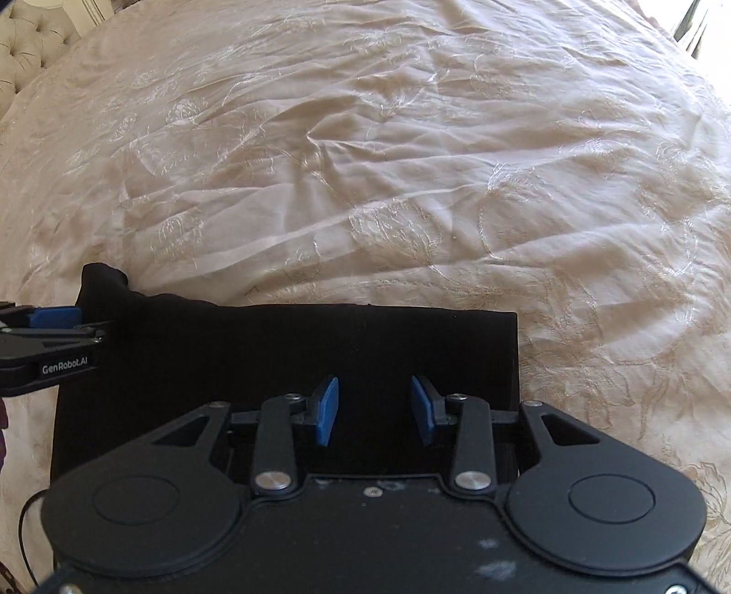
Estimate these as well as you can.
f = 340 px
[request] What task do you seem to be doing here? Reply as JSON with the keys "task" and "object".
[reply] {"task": "handling or folding cloth", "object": "black fabric item"}
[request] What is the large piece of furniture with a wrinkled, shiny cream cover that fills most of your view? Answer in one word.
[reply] Bed
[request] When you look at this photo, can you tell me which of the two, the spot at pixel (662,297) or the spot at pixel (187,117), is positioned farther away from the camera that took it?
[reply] the spot at pixel (187,117)
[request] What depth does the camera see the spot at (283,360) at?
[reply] 0.155 m
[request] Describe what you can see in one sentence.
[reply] A piece of black fabric lies on a bed with a cream patterned cover, with a blue-tipped gripper in the foreground and another gripper at the left edge.
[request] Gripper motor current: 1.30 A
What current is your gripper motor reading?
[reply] It reads 1.30 A.
